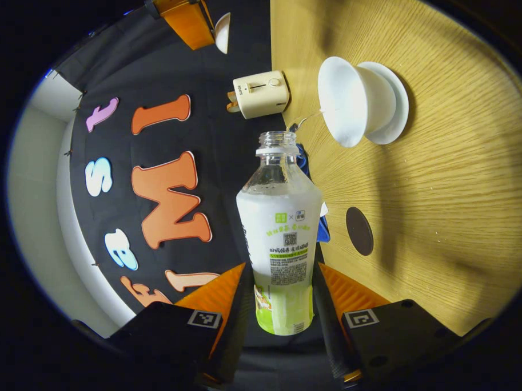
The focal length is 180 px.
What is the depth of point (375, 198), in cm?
20.3
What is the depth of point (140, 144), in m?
0.56
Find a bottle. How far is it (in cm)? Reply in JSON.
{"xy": [278, 197], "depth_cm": 9.5}
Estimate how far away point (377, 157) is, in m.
0.18
